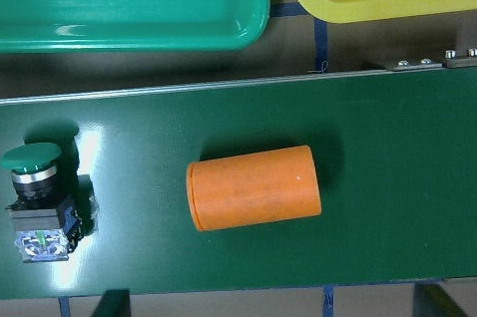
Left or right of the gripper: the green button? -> Left, I think.
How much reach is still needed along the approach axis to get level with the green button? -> Approximately 14.6 centimeters.
